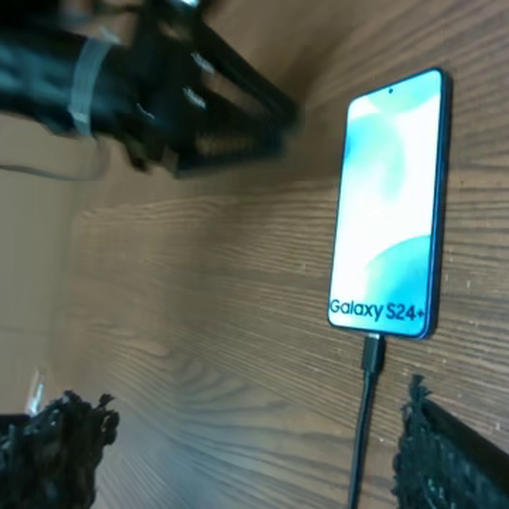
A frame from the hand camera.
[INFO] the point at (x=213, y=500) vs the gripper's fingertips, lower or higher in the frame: lower
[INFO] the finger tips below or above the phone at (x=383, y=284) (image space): below
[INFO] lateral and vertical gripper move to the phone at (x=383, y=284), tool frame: right by 74 mm, down by 59 mm
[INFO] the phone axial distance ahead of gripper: 168 mm
